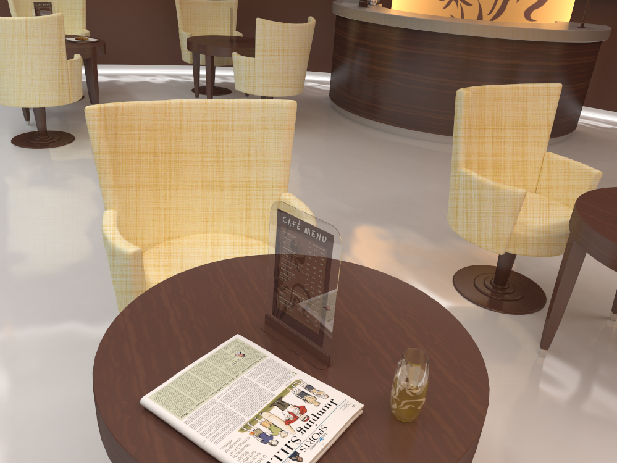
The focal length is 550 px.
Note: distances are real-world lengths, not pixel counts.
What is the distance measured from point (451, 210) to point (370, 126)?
311cm

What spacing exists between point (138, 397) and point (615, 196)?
6.90 feet

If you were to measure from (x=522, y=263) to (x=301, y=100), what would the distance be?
3.94 m

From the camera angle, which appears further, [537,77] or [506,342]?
[537,77]

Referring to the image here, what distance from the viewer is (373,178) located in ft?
14.0

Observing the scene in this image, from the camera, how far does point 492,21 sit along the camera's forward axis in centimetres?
505

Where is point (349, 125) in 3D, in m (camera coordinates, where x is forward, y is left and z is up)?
(5.63, -0.42, 1.09)

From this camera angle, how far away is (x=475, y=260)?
3165 millimetres

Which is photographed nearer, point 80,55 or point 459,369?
point 459,369

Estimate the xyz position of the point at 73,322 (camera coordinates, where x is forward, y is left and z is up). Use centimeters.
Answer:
(238, 102, -40)

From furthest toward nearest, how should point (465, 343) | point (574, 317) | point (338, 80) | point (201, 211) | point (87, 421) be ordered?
point (338, 80), point (574, 317), point (201, 211), point (87, 421), point (465, 343)

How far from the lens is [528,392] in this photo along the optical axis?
2.18 metres

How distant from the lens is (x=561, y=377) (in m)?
2.28

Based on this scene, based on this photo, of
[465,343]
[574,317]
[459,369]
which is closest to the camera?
[459,369]

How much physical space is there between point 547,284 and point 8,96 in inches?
153

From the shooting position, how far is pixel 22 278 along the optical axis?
2.66 m

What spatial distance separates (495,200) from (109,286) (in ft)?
6.03

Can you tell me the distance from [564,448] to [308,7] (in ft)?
21.8

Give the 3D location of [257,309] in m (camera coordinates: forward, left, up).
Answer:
(1.38, 0.13, -0.20)

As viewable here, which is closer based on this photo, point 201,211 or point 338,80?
point 201,211

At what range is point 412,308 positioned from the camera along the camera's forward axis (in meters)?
1.44

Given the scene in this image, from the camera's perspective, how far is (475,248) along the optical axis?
330 cm

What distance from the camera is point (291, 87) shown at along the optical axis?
16.5ft
